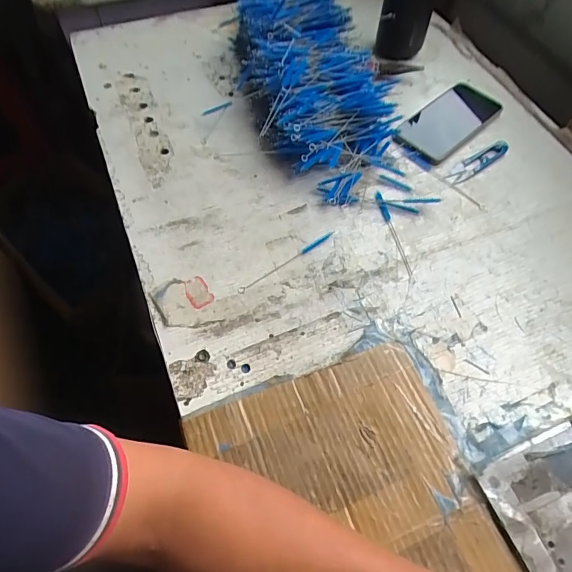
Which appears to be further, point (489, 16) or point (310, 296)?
point (489, 16)

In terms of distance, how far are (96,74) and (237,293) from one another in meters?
0.433

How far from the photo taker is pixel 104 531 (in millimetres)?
251

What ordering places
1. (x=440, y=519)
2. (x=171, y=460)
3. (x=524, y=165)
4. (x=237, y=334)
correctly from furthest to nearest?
(x=524, y=165) → (x=237, y=334) → (x=440, y=519) → (x=171, y=460)

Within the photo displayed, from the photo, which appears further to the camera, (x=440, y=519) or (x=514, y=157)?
(x=514, y=157)

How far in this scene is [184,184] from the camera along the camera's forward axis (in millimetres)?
527

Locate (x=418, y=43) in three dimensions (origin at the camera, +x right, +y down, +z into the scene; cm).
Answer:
(20.6, -37.7, 66.9)

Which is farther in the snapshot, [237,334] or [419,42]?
[419,42]

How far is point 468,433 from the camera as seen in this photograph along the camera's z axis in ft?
1.268

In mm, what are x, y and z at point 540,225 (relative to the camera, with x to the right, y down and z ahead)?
(308, -73, 520)

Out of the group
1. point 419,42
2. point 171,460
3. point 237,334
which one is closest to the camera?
point 171,460

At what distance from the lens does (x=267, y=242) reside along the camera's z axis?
485 millimetres

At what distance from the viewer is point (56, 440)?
0.823 feet

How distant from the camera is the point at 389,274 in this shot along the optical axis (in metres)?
0.472

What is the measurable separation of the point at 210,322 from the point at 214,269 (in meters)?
0.063

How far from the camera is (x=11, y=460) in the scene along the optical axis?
0.221 metres

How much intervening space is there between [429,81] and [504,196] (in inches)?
9.63

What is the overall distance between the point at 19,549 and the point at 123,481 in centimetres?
6.0

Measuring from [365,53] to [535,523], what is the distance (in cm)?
57.4

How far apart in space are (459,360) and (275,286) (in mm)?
199

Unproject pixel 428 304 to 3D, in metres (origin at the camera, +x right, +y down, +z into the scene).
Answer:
(0.151, 0.020, 0.455)

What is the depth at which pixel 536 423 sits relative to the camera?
0.394 meters

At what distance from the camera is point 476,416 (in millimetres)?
396
